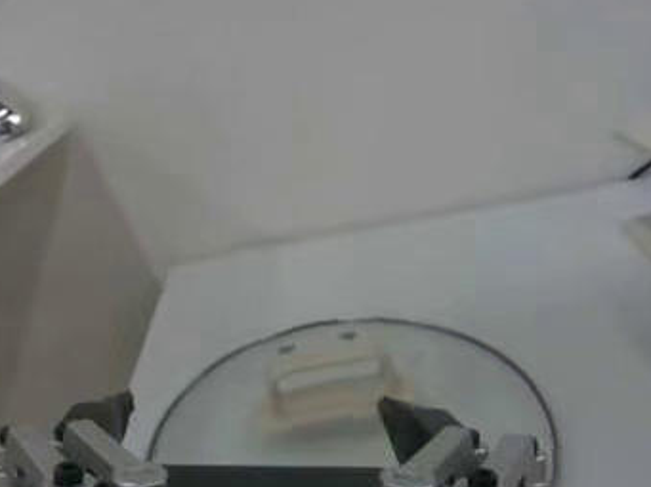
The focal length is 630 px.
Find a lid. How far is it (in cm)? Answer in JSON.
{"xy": [275, 407], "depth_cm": 43.2}
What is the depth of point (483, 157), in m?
0.707
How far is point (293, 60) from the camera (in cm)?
67.7
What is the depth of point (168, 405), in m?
0.523
